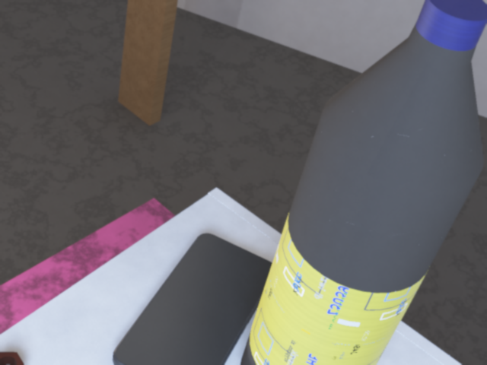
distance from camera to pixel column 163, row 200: 243.2 cm
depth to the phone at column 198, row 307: 57.1 cm
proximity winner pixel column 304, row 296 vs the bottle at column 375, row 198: The bottle at column 375, row 198
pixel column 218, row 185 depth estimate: 253.4 cm
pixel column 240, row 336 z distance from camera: 56.6 cm
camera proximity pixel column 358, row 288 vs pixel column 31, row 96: Pixel column 358, row 288
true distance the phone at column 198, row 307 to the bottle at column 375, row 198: 23.9 cm
